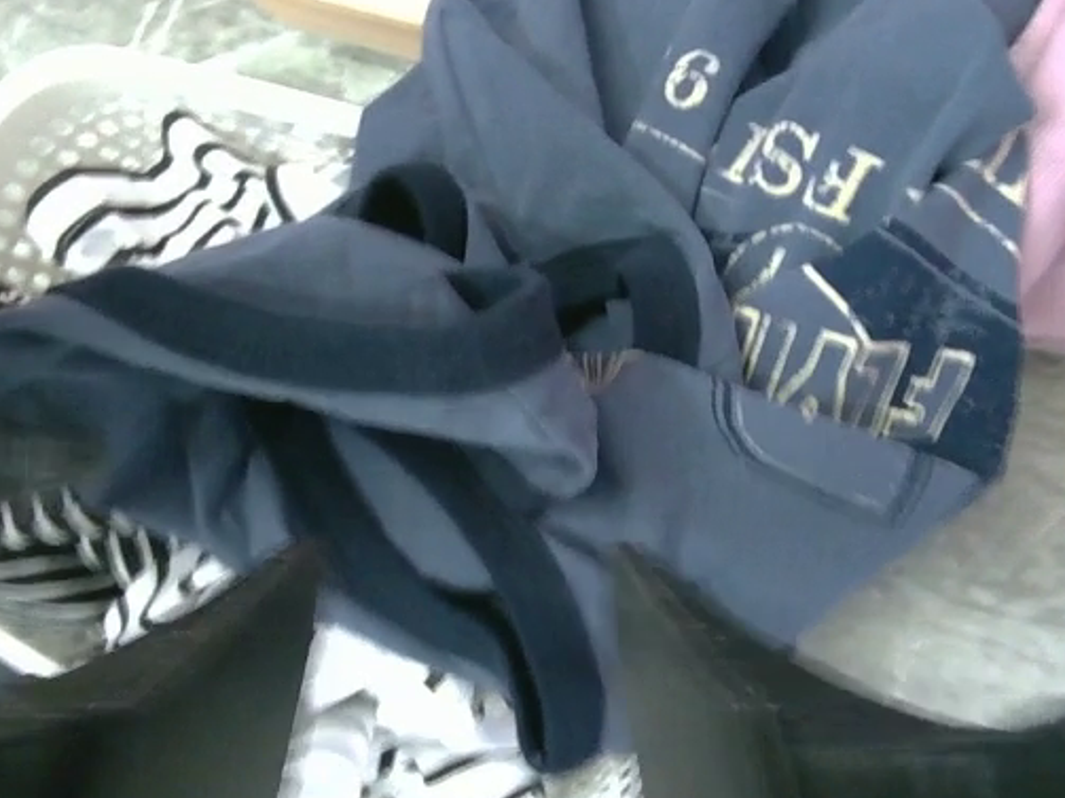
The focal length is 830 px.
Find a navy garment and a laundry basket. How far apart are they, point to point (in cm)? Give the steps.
Navy garment: pixel (725, 176), depth ≈ 21.7 cm
Laundry basket: pixel (85, 106), depth ≈ 32.9 cm
Gap across the image ≈ 23.3 cm
Depth gap = 32.9 - 21.7 = 11.2 cm
Distance = √(gap across the image² + depth gap²) = √(23.3² + 11.2²) = 25.9 cm
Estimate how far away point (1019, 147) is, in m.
0.187
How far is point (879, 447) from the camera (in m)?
0.194
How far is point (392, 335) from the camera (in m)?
0.186
